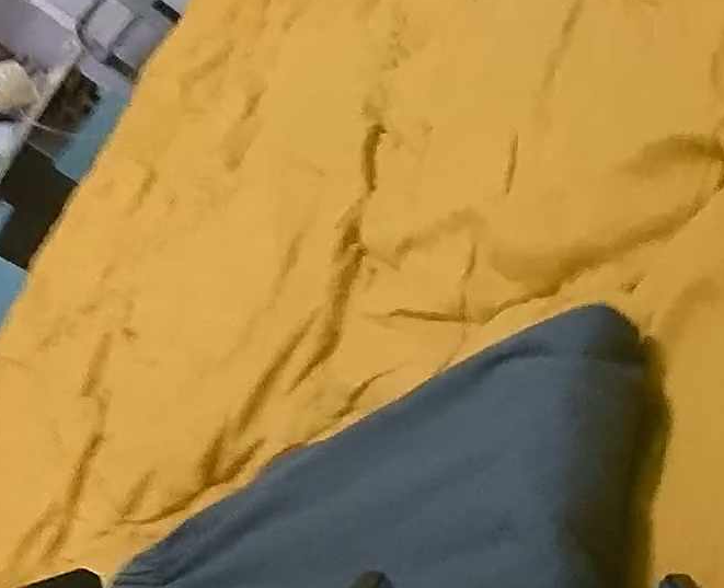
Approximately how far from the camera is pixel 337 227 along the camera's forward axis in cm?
48.6

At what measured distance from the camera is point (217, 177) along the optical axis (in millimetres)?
791

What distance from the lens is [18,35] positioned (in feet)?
7.885

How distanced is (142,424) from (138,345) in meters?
0.134

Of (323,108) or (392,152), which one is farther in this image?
(323,108)

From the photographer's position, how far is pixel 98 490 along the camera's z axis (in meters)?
0.578

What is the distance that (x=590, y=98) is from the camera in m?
0.344

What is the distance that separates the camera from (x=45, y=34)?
7.559 ft

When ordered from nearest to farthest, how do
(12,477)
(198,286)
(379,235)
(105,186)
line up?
(379,235)
(198,286)
(12,477)
(105,186)

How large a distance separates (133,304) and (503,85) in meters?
0.482

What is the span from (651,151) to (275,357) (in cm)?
23.6

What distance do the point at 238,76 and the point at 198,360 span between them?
56.1 centimetres

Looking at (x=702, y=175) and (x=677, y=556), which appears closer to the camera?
(x=677, y=556)

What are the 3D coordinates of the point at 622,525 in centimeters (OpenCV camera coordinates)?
(5.6, 5.0, 16.9)

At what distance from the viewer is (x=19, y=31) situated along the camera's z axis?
2373 millimetres

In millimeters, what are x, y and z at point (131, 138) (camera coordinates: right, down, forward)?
(-344, -232, 1175)

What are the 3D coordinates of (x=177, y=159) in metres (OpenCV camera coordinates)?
(-0.229, -0.167, 0.992)

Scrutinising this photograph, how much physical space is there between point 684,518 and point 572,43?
0.934 feet

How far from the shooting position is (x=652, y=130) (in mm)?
292

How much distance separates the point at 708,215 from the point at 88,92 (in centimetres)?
224.8

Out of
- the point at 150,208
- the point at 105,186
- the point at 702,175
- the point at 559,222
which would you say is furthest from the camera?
the point at 105,186

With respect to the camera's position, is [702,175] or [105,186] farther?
[105,186]

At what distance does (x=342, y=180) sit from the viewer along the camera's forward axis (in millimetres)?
526
